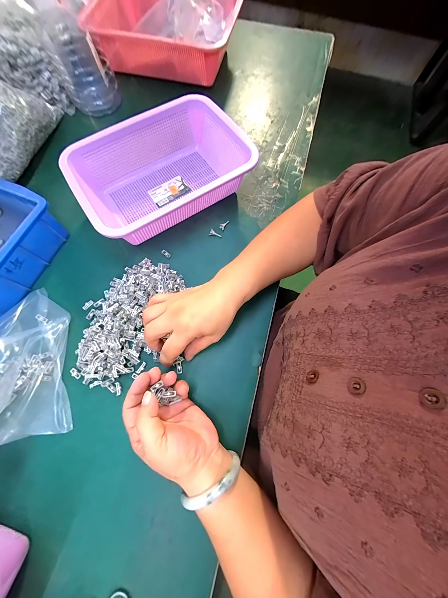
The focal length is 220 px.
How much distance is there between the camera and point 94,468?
271 millimetres

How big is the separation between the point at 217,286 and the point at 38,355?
26.6cm

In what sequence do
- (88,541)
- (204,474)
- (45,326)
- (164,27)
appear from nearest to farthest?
(204,474) → (88,541) → (45,326) → (164,27)

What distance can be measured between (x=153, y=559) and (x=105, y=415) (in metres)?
0.16

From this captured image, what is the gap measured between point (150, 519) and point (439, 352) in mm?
335

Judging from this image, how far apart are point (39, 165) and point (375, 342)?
23.80 inches

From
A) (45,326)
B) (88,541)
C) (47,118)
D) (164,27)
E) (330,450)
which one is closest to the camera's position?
(330,450)

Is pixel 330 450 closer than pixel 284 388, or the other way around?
pixel 330 450

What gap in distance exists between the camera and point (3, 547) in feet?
0.70

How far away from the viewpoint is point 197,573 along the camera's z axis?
9.43 inches

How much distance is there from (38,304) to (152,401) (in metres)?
0.25

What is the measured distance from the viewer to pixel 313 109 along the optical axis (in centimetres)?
48.6

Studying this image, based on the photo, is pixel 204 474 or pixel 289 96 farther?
pixel 289 96

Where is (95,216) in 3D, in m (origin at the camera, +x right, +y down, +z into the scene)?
(-0.176, -0.113, 0.302)

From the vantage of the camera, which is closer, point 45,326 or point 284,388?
point 284,388

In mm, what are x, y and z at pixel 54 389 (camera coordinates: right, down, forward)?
(-225, 120, 294)

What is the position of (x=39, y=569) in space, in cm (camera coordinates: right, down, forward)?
(-20.0, 29.4, 24.1)

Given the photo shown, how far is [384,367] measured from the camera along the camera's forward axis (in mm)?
172

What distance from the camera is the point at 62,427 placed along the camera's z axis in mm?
279

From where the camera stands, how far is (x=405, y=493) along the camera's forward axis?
0.437ft

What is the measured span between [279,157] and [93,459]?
568 mm

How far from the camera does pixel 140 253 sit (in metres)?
0.36

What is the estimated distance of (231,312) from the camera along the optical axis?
272mm
